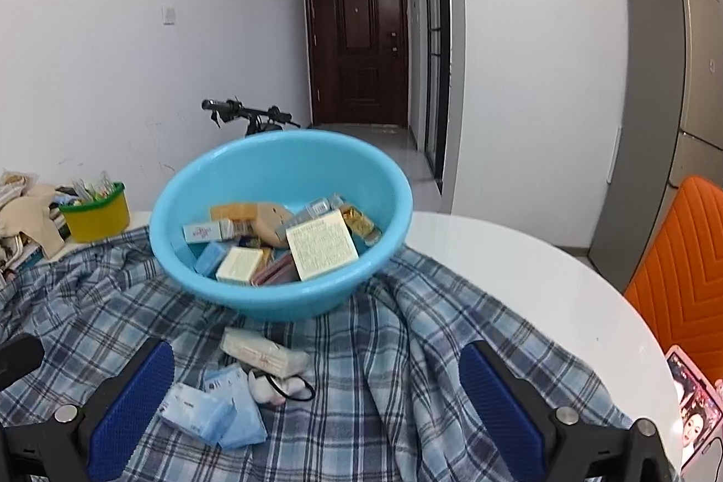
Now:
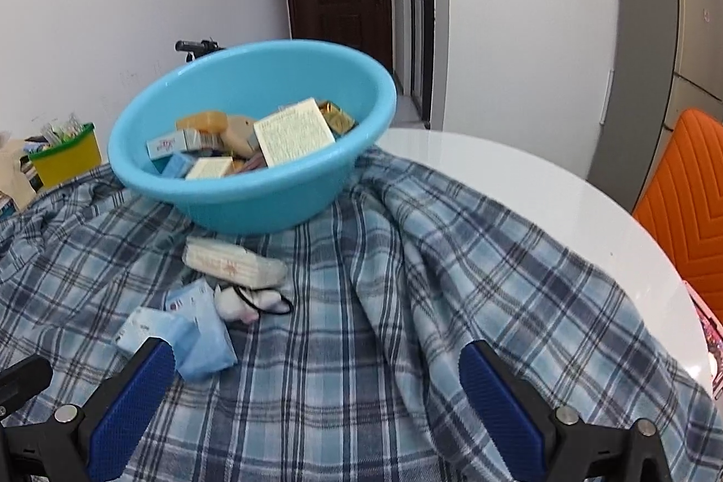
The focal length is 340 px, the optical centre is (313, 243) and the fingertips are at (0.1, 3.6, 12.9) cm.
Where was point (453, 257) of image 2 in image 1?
[451, 354]
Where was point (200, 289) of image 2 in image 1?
[236, 373]
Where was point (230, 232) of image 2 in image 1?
[258, 318]
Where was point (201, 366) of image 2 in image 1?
[238, 440]
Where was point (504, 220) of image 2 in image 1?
[499, 316]
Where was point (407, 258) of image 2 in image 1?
[411, 355]
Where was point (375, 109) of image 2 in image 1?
[392, 223]
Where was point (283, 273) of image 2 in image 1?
[307, 361]
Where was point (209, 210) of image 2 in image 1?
[243, 309]
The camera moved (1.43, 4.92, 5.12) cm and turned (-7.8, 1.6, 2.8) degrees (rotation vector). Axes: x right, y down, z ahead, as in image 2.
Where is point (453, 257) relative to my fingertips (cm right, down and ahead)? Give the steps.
Same point in image 1: (451, 354)
Lens distortion: too large to triangulate
Estimated depth ≈ 27.0 cm
Right of the camera ≈ 11.8 cm
Down from the camera ≈ 1.2 cm
From the fingertips = (right, down, depth) − fingertips = (11.8, 1.2, 27.0) − (0.1, 3.6, 12.9) = (11.7, -2.4, 14.1) cm
Would the fingertips close on that exact spot? no
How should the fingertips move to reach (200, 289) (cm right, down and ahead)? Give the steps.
Same point in image 1: (236, 373)
Lens distortion: too large to triangulate
Estimated depth ≈ 26.3 cm
Right of the camera ≈ -9.2 cm
Down from the camera ≈ 3.7 cm
From the fingertips = (right, down, depth) − fingertips = (-9.2, 3.7, 26.3) − (0.1, 3.6, 12.9) = (-9.3, 0.1, 13.4) cm
Would the fingertips close on that exact spot? no
